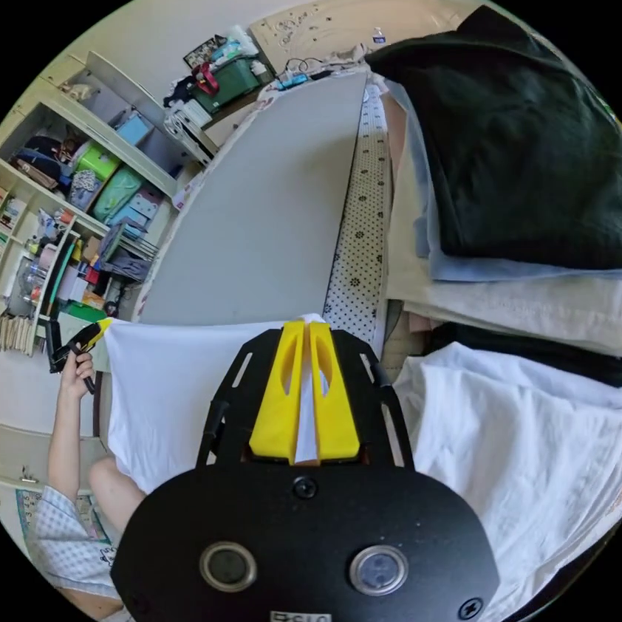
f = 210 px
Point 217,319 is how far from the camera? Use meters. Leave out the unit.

0.356

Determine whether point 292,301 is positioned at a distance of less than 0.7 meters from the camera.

yes

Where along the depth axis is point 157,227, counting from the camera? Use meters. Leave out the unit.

2.399

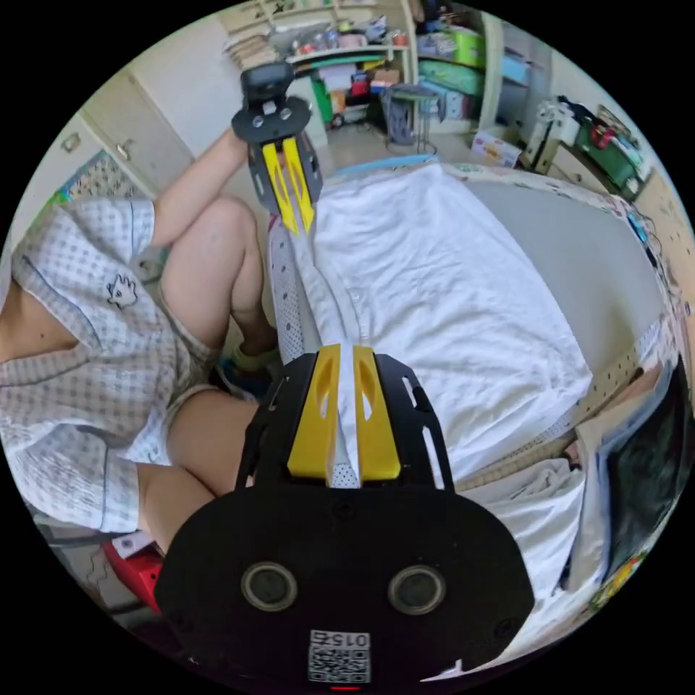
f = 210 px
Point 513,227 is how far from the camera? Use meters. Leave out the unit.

0.365

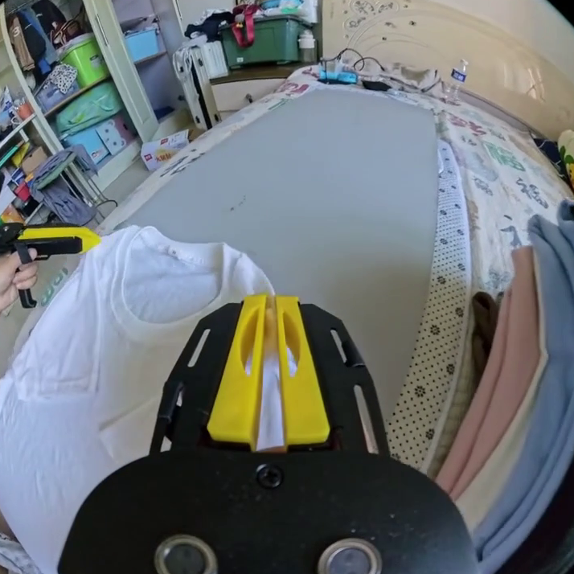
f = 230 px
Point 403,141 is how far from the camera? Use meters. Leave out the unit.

0.569

